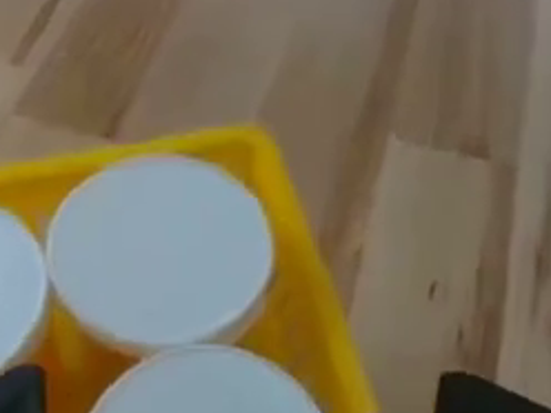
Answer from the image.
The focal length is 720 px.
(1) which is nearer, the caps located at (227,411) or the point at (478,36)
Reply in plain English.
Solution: Between the caps located at (227,411) and the point at (478,36), the lens is nearest to the caps located at (227,411).
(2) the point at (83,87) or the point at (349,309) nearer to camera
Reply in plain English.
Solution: Between the point at (83,87) and the point at (349,309), the lens is nearest to the point at (349,309).
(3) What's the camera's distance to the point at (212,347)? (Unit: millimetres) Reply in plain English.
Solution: The point at (212,347) lies at roughly 128 mm from the camera.
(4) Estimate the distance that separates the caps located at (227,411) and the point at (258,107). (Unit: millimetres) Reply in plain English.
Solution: The estimated distance from the point at (258,107) to the caps located at (227,411) is 150 mm.
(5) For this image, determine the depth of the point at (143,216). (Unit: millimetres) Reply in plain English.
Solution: Relative to the camera, the point at (143,216) sits at a depth of 141 mm.
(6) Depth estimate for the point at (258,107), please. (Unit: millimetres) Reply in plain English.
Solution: The estimated depth of the point at (258,107) from the camera is 254 mm.
